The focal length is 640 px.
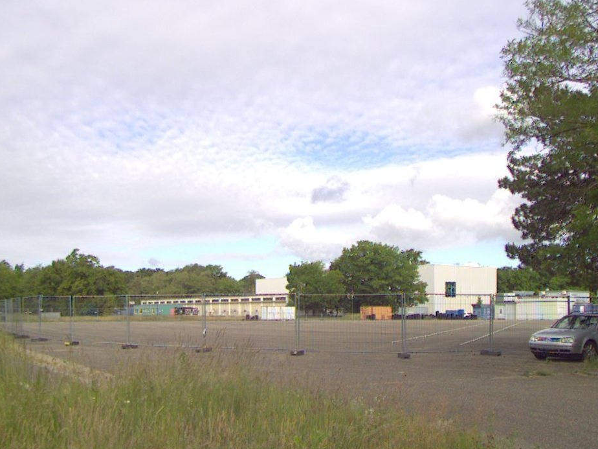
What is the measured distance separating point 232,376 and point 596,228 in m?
13.6

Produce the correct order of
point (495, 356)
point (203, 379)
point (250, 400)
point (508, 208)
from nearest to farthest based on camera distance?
point (203, 379), point (250, 400), point (495, 356), point (508, 208)

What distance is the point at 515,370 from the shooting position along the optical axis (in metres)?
15.5

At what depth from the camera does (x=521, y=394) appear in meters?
10.8

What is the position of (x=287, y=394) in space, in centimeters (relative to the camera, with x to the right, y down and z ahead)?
(-14, 193, 737)

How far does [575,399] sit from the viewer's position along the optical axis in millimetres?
10284

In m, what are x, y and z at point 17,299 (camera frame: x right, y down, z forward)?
(-14.32, 3.62, 31.20)

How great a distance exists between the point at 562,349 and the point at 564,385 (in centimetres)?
766

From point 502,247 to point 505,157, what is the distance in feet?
10.8

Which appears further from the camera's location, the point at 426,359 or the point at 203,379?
the point at 426,359

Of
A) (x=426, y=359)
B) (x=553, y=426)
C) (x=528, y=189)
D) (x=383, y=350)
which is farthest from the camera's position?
(x=528, y=189)

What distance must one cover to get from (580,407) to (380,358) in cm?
839

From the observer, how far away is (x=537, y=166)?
2389cm

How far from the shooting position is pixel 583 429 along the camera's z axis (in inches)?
315

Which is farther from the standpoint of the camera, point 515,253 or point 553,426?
point 515,253

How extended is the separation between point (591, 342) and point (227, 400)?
15.9 m

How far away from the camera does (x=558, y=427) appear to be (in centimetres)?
813

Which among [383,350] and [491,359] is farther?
[383,350]

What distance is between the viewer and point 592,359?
16990 millimetres

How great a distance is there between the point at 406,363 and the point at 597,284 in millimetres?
11712

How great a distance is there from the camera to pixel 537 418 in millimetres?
8595

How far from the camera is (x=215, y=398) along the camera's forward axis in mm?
6791

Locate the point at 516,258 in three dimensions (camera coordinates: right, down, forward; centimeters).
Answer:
(838, 134, 2553)
